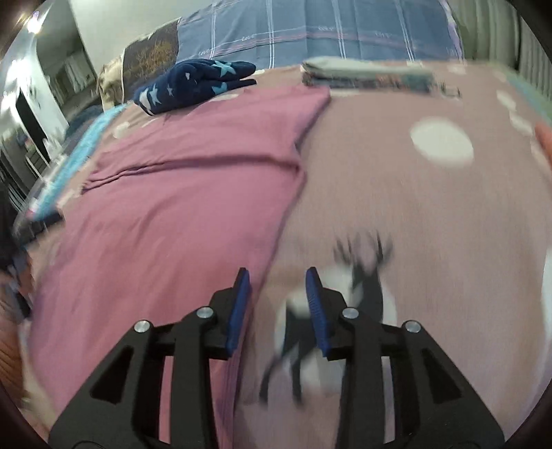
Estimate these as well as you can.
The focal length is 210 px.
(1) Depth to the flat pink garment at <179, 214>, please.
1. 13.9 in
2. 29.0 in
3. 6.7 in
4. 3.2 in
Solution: 3
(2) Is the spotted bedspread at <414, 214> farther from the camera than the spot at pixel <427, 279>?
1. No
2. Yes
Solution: 2
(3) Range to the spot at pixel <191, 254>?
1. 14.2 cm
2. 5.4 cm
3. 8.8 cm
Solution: 1
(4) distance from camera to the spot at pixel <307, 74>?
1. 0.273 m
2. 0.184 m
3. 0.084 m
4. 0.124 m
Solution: 1
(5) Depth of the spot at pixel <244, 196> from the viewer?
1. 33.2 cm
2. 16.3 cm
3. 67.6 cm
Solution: 2
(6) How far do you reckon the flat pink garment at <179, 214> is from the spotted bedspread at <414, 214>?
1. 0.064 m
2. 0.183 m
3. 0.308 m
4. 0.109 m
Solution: 2
